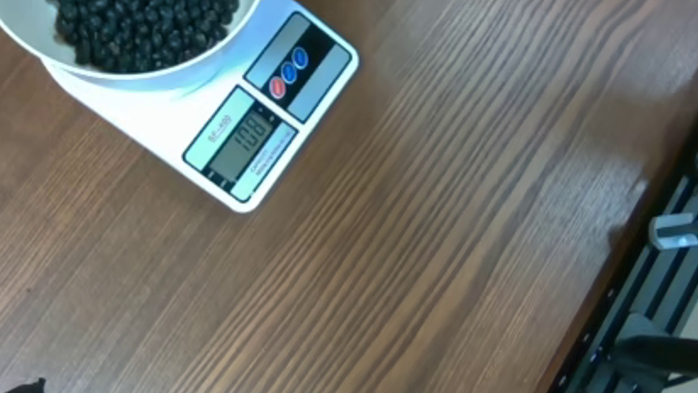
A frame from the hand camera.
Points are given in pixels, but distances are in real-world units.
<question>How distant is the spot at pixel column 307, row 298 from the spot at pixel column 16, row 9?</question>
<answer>Around 25.8 centimetres</answer>
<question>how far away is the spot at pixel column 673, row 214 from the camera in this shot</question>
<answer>Around 43.7 centimetres</answer>
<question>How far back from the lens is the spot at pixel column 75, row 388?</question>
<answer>Around 35.1 centimetres</answer>
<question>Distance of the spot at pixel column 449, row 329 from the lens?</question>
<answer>Around 40.8 centimetres</answer>
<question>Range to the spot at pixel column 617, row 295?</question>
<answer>Around 41.6 centimetres</answer>
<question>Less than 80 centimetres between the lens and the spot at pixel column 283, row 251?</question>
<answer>Yes</answer>
